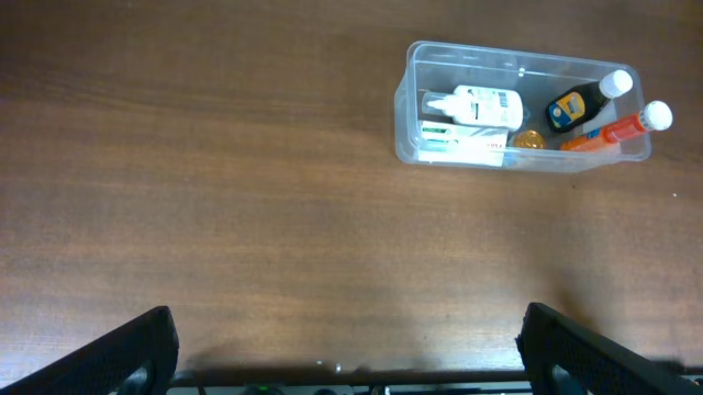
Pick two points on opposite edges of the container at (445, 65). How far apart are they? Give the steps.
Real span ≈ 15.1 cm
Edges: (520, 169), (527, 53)
Span in the image = √((527 - 520)² + (169 - 53)²) = 116 px
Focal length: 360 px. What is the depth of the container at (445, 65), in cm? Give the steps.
Depth = focal length · real span / span in the image = 360 · 15.1 / 116 = 46.9 cm
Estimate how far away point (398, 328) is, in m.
0.448
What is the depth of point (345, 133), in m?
0.487
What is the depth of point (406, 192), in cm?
48.6
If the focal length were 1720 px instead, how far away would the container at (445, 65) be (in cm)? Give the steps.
Depth = focal length · real span / span in the image = 1720 · 15.1 / 116 = 223.9 cm
